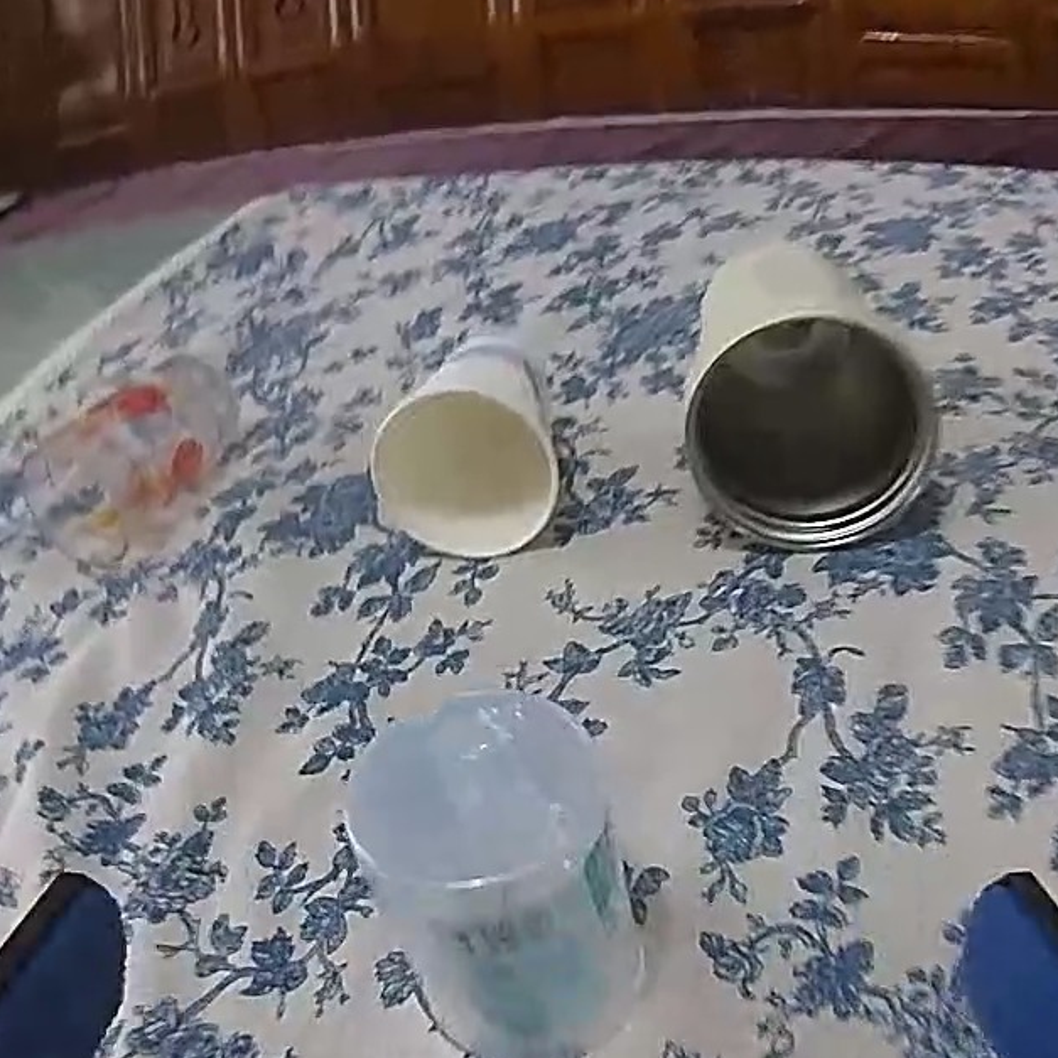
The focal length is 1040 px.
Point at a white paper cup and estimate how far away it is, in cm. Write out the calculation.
Location: (461, 454)
Edge pixels: (445, 365), (480, 557)
Size in the image = √((480 - 445)² + (557 - 365)²) = 195 px
True size ≈ 7.6 cm
Depth = focal length · true size / size in the image = 1040 · 7.6 / 195 = 40.5 cm
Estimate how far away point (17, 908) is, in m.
0.302
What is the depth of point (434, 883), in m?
0.198
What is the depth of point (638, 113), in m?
1.290
